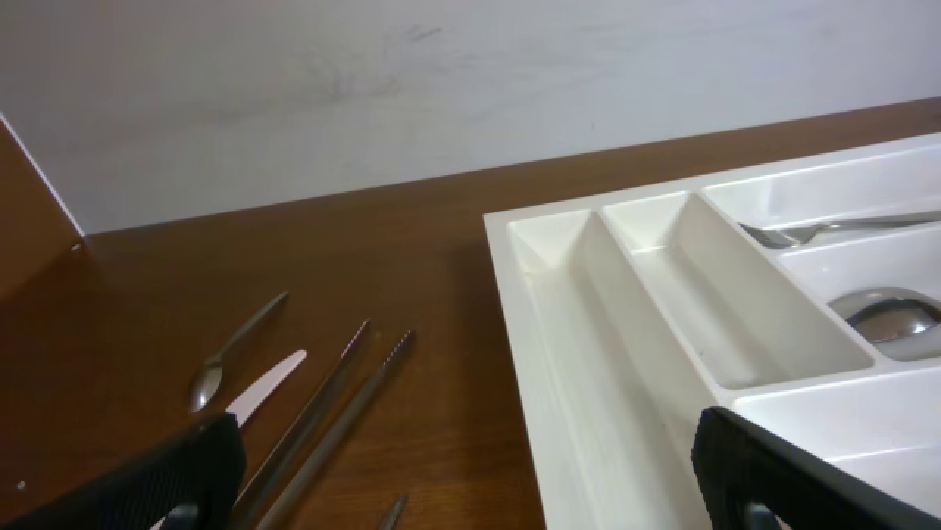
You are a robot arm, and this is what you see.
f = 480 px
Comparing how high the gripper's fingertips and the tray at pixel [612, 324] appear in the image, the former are lower.
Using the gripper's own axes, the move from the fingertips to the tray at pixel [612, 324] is 10 cm to the right, 12 cm down and 23 cm forward.
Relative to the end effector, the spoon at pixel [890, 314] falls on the right.
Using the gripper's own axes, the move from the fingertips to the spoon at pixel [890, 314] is 27 cm to the right, 9 cm down and 19 cm forward.
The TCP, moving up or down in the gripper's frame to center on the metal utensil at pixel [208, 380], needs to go 16 cm down.
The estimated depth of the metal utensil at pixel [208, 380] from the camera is 36 cm.
